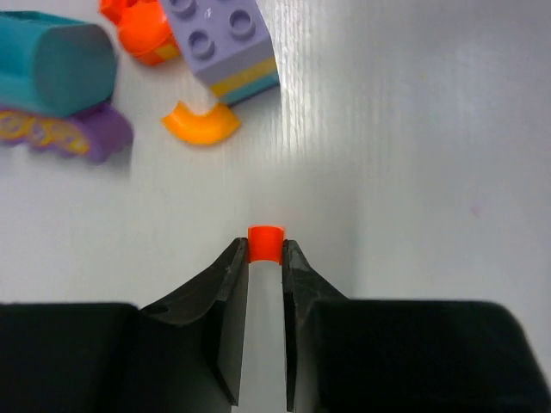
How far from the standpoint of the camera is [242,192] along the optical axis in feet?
0.655

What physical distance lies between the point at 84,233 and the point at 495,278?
0.820 feet

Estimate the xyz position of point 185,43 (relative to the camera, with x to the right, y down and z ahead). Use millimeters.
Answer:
(-35, -63, 126)

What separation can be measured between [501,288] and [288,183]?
141 mm

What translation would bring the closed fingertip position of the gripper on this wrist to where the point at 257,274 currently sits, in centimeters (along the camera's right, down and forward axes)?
(0.0, 0.3, -4.7)

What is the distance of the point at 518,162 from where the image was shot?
190mm

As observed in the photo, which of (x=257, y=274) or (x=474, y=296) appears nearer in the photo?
(x=257, y=274)

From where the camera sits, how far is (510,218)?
7.61 inches

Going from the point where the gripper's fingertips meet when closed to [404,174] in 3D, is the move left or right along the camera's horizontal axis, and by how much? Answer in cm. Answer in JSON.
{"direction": "right", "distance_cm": 7.9}

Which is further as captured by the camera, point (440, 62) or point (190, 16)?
point (440, 62)

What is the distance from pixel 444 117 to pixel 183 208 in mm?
160

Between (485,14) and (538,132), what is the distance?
0.072m

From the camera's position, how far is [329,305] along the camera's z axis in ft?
0.108

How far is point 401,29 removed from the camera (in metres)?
0.186

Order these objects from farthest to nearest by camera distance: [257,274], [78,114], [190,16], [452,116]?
1. [452,116]
2. [78,114]
3. [190,16]
4. [257,274]

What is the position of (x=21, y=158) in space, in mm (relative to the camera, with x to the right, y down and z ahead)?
(-158, -32, 204)

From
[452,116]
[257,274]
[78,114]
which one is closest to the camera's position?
[257,274]

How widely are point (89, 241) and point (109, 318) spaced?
20.1 cm

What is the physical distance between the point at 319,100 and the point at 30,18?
0.152 metres

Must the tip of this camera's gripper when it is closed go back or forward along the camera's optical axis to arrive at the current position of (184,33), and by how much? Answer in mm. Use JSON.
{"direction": "back", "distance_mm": 23}

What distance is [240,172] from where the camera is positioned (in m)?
0.198

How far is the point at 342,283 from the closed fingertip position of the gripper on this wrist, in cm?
7.4

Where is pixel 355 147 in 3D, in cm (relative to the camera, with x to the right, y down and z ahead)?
(4.5, -3.7, 19.4)

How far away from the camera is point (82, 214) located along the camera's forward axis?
20.6 cm

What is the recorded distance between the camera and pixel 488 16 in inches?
7.22

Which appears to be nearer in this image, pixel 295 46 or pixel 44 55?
pixel 44 55

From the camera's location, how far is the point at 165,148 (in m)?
0.199
